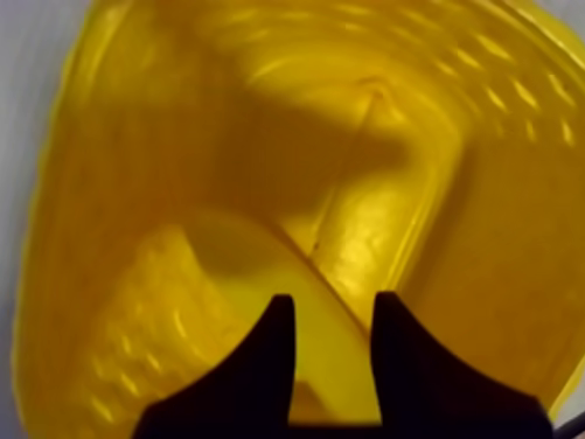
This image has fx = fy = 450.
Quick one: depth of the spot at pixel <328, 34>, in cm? Approximately 19.1 cm.
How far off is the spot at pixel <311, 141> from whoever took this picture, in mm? Approximately 220 mm.
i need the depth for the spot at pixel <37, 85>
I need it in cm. Approximately 22.9 cm.
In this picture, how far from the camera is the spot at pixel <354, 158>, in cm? Approximately 21.8 cm.
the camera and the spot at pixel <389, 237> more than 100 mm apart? Yes.
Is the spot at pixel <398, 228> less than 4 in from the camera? No.
